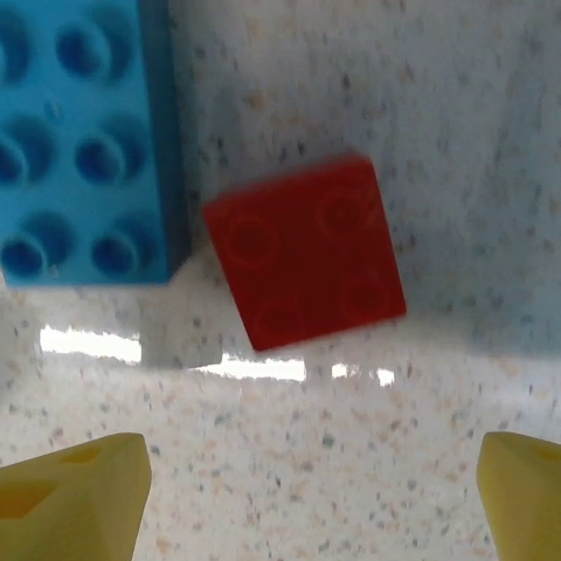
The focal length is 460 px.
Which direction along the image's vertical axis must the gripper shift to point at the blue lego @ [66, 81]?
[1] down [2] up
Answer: [2] up
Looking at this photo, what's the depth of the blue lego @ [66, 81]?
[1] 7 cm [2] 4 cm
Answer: [1] 7 cm
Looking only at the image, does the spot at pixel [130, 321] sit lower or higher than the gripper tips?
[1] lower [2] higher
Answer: [2] higher
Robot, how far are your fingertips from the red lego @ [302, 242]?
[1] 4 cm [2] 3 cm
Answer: [1] 4 cm
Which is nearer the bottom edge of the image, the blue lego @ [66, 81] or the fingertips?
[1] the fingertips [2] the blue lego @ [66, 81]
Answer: [1] the fingertips
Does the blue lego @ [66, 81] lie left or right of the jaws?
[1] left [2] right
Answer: [1] left
